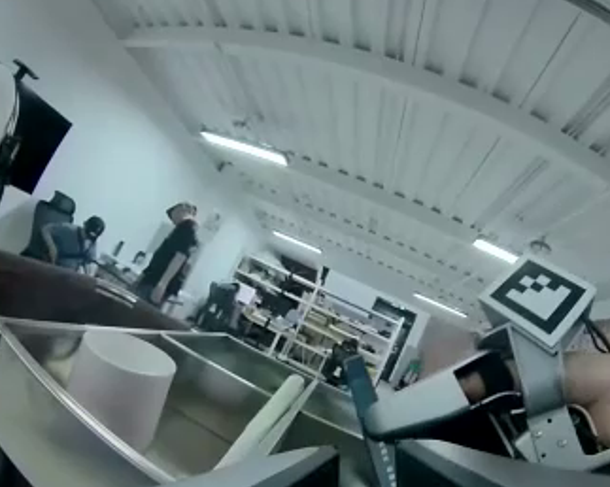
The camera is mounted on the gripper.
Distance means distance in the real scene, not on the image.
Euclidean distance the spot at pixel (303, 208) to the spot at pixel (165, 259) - 2.3 m
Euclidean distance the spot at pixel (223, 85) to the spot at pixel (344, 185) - 1.7 m
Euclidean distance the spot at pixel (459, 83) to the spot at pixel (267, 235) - 3.3 m
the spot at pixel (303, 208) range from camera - 4.2 m
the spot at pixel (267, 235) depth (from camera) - 4.4 m
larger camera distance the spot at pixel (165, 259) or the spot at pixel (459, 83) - the spot at pixel (165, 259)
